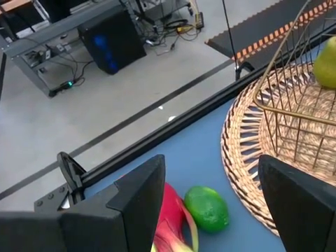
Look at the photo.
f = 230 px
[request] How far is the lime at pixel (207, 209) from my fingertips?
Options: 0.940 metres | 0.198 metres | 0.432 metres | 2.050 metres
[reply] 0.198 metres
